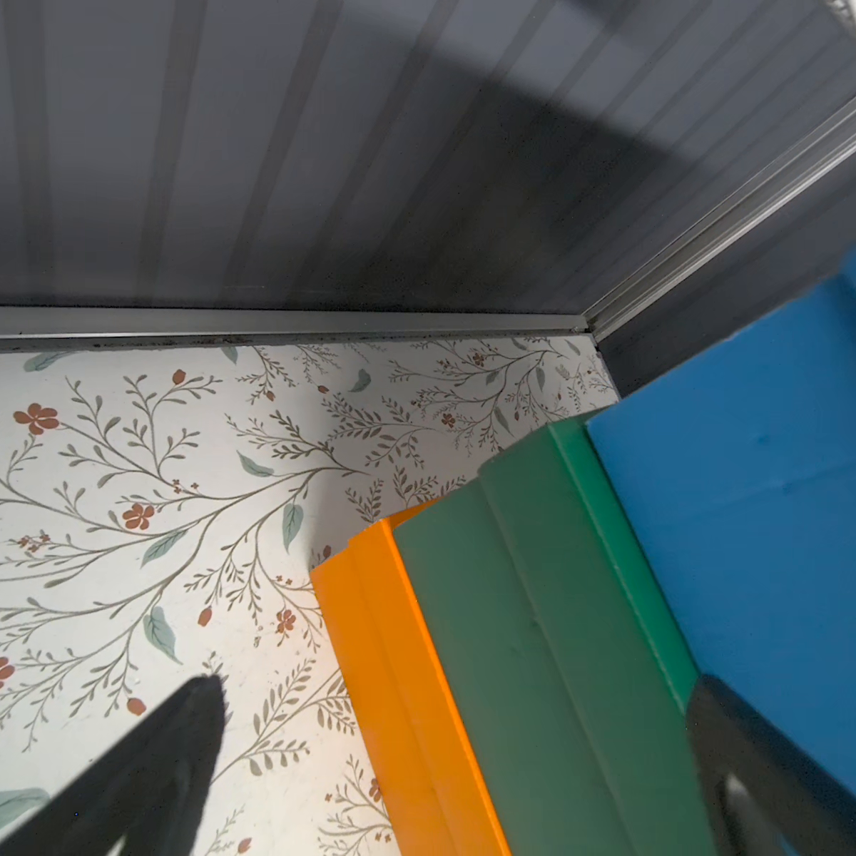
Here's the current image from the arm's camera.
The end effector points straight at the orange shoebox after shifting 0.3 centimeters left and 19.4 centimeters down.
In this image, the depth of the orange shoebox is roughly 25.0 centimeters.
